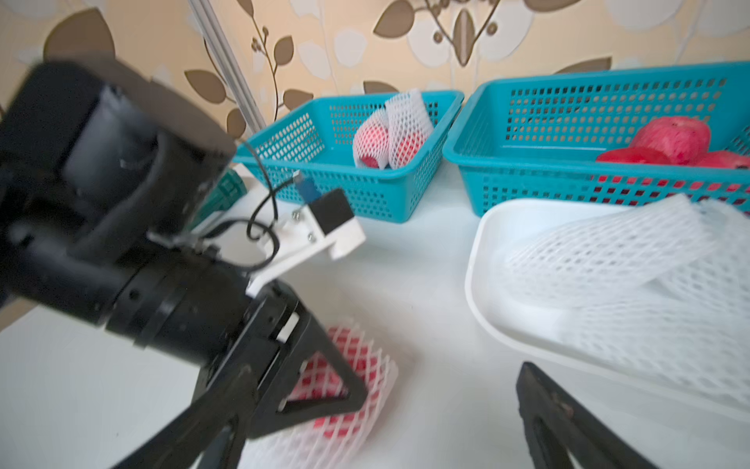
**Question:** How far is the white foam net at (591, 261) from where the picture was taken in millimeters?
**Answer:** 219mm

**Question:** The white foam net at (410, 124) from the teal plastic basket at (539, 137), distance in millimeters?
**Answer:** 228mm

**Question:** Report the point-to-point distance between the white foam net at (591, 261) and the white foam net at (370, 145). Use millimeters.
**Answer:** 342mm

